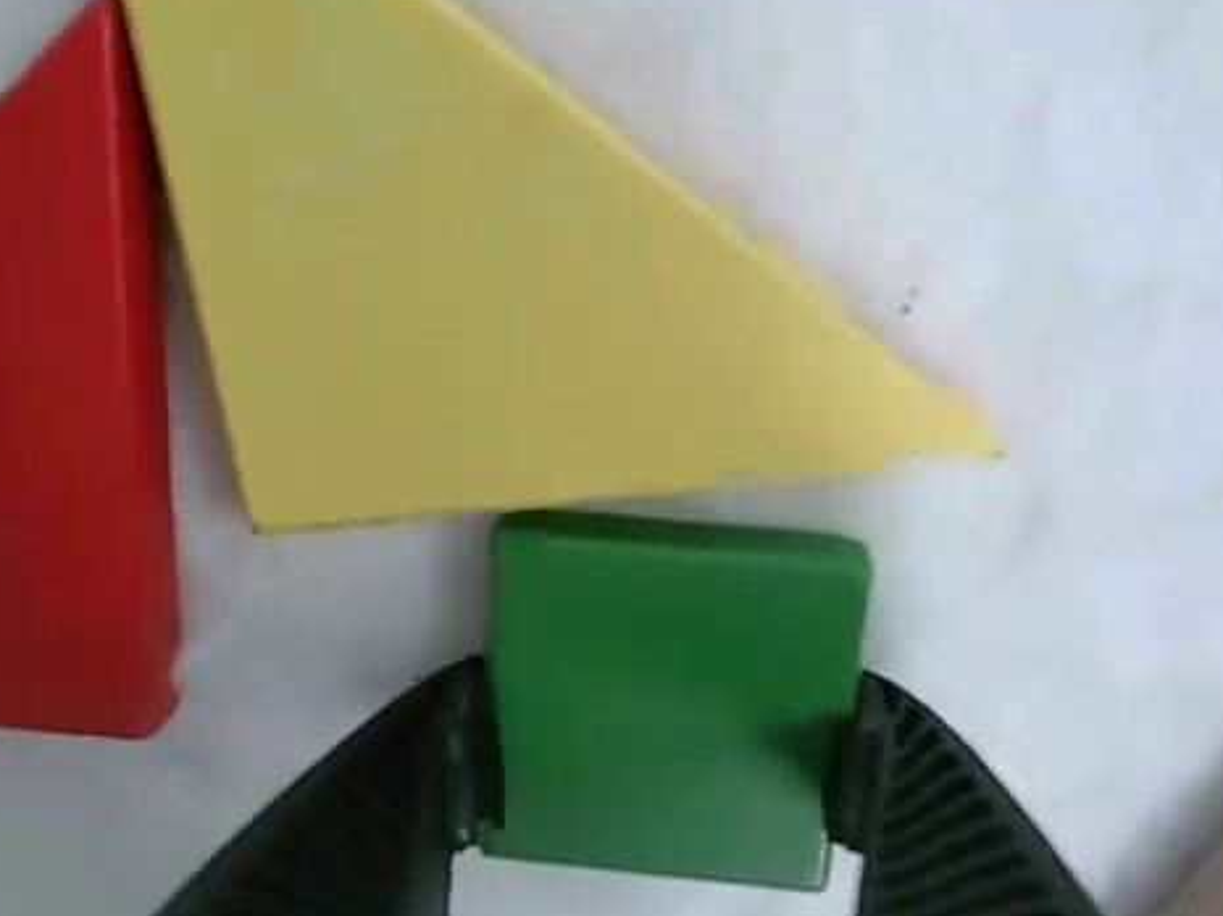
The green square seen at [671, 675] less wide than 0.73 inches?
nope

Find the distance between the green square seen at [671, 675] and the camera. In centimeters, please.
11.8

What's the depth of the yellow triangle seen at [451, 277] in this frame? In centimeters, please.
10.5

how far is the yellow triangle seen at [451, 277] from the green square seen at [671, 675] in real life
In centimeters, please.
4.4

